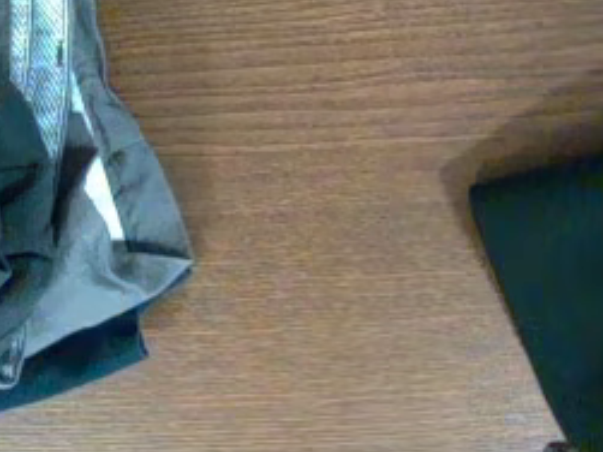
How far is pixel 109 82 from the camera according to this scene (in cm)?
32.1

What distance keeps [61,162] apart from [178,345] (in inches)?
3.86

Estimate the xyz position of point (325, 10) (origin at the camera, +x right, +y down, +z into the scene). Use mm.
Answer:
(8, -86, 317)

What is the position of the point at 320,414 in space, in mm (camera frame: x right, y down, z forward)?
(7, 79, 335)

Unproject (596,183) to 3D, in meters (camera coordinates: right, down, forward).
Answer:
(0.108, -0.016, 0.315)

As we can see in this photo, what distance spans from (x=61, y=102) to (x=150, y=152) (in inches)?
1.60

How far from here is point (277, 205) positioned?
1.069 feet

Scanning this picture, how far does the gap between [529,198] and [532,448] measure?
102mm

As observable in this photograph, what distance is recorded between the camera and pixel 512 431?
0.334 meters

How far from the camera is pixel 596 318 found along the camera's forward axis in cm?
32.3

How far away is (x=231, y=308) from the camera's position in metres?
0.331

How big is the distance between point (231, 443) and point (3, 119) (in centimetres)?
16.8

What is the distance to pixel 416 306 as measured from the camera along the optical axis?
330mm

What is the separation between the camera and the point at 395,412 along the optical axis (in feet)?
1.097

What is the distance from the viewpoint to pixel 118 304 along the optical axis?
0.295 metres

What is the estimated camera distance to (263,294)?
330 millimetres

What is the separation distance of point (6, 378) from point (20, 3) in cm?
13.8

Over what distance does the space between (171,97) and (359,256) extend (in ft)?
0.332
